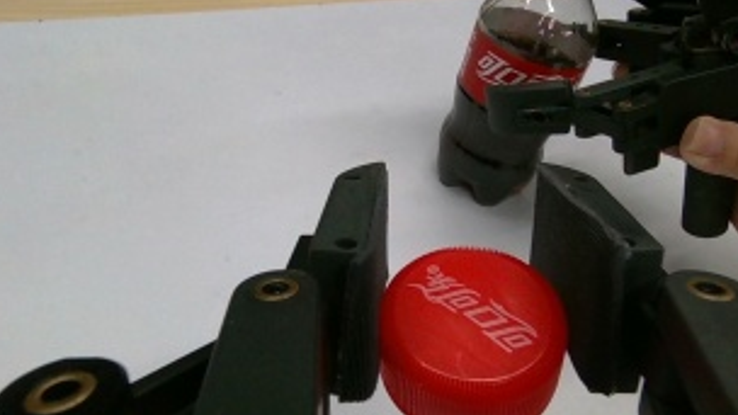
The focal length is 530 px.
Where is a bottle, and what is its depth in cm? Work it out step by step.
Position in the image: (532, 37)
Endpoints: (471, 34), (584, 71)
Size in pixels = √((584 - 471)² + (71 - 34)²) = 119 px
Actual size ≈ 5.8 cm
Depth = focal length × actual size / size in pixels = 530 × 5.8 / 119 = 25.8 cm
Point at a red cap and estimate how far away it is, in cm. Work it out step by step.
Position in the image: (472, 314)
Endpoints: (382, 344), (564, 344)
Size in pixels = 564 - 382 = 182 px
Actual size ≈ 2.8 cm
Depth = focal length × actual size / size in pixels = 530 × 2.8 / 182 = 8.2 cm
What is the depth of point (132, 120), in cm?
29.7
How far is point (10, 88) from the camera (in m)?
0.29
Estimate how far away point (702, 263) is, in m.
0.33
